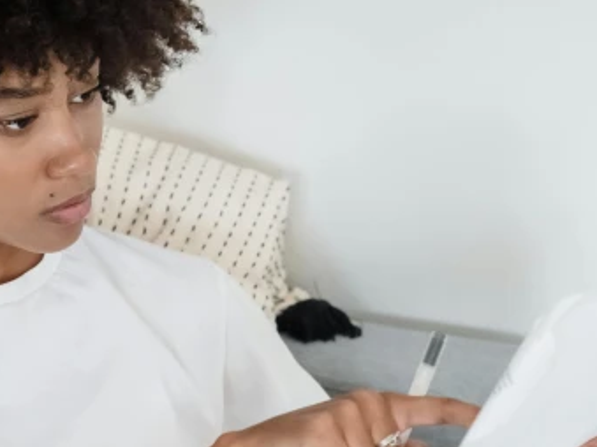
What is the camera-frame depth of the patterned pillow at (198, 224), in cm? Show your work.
Edge pixels: (96, 184), (305, 295)
Physical span across the line of sight ≈ 30.3 cm
Span in the image = √((305 − 96)² + (295 − 184)²) = 237 px
Focal length ≈ 1170 px
Depth = focal length × physical span ÷ span in the image = 1170 × 30.3 ÷ 237 = 149.6 cm
